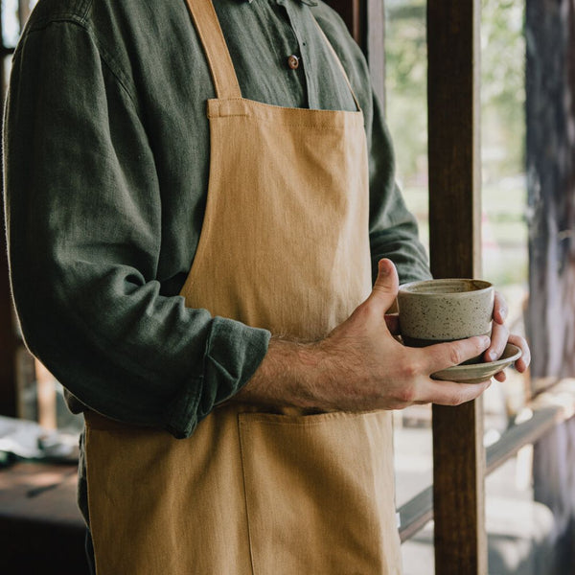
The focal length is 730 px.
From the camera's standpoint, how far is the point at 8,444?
107 inches

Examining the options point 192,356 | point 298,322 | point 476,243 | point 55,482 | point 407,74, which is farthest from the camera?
point 407,74

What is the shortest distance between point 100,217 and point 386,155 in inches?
26.0

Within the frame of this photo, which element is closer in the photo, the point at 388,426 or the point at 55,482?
the point at 388,426

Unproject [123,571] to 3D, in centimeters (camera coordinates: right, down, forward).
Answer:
(-22, 39, 100)

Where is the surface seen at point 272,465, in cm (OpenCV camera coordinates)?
(-2, 25, 103)

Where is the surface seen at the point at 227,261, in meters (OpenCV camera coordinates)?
(-0.08, -0.04, 1.00)

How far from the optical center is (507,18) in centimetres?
338

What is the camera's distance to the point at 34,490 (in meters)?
2.36

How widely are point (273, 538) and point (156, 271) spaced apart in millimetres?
407

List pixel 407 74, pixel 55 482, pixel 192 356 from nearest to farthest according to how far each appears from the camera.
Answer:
pixel 192 356, pixel 55 482, pixel 407 74

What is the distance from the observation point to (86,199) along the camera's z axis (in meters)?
0.87

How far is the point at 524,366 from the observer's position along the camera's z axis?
111 centimetres

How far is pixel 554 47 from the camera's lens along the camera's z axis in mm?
3025

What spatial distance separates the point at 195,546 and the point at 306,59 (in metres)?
0.73

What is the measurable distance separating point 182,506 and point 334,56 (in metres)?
0.77

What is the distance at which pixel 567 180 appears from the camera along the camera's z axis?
3.04 meters

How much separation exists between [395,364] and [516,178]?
130 inches

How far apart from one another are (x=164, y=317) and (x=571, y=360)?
2.58 metres

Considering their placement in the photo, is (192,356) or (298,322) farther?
(298,322)

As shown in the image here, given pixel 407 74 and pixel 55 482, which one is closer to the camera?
pixel 55 482

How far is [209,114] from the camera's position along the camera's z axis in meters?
0.98

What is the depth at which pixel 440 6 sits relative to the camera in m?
1.34
